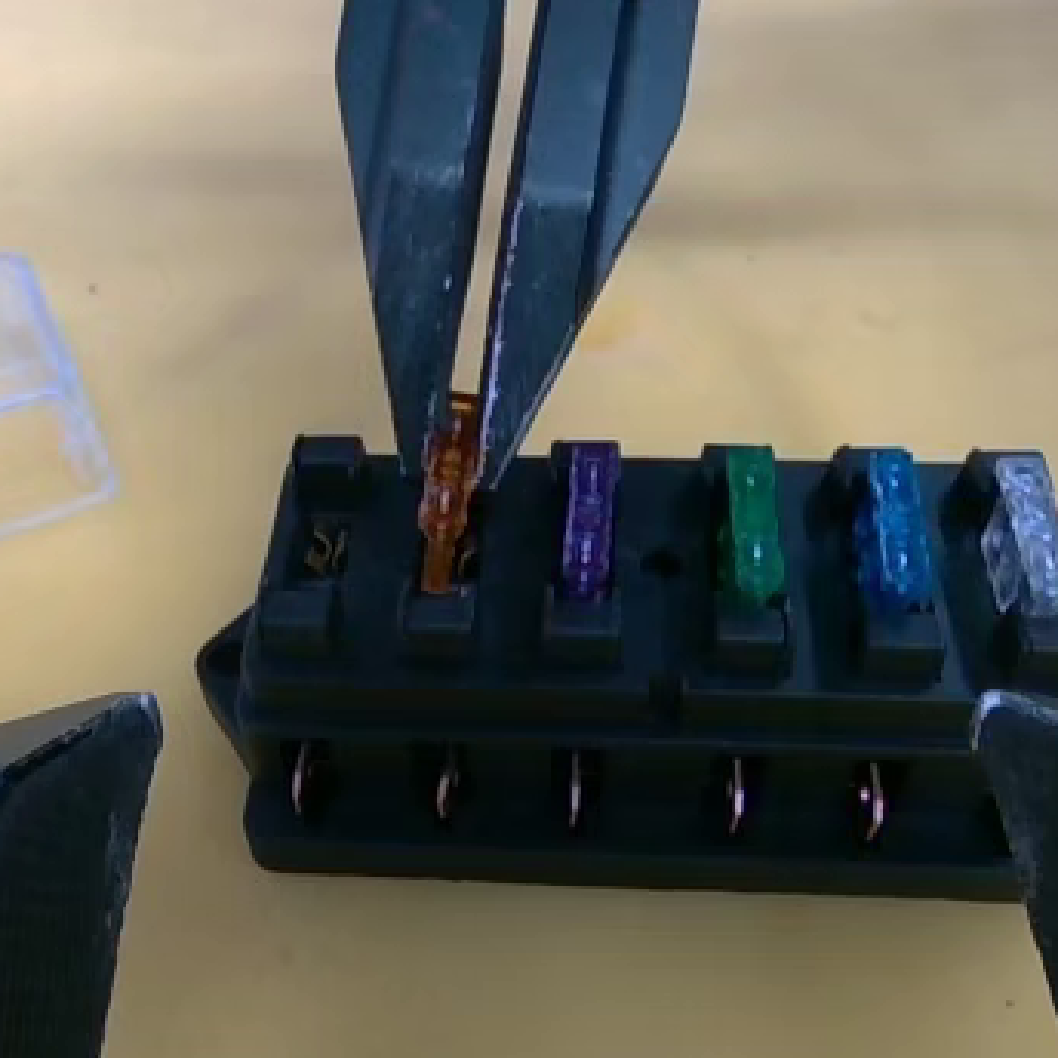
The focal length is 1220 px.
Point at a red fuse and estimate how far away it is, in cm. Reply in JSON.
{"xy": [456, 441], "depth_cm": 13.6}
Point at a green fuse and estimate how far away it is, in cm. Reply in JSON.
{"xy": [748, 533], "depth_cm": 13.6}
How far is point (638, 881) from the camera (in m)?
0.146
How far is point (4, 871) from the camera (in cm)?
7.1
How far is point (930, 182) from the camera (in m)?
0.230
